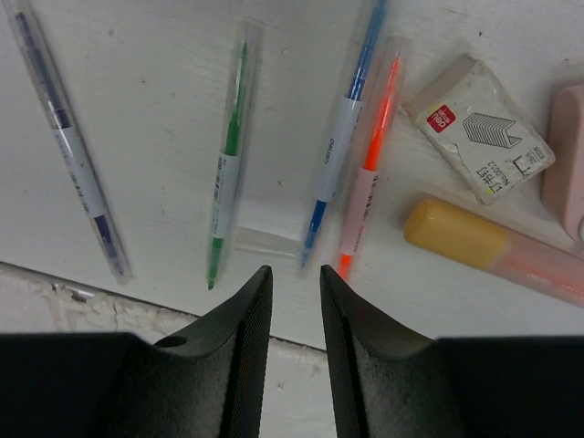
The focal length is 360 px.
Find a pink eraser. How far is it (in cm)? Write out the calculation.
Position in the image: (562, 195)
Endpoints: (563, 90), (563, 225)
Apparent size = 225 - 90 = 135 px
Physical size ≈ 5.3 cm
Distance from the camera = focal length * physical size / apparent size = 360 * 5.3 / 135 = 14.1 cm
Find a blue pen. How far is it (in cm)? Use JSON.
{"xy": [23, 23], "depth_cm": 14.3}
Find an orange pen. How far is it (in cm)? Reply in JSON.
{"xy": [390, 82], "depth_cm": 13.9}
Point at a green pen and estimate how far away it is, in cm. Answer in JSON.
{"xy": [246, 50], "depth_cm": 14.2}
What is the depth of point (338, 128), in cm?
14.8
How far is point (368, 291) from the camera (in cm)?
20.7
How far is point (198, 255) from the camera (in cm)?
20.6
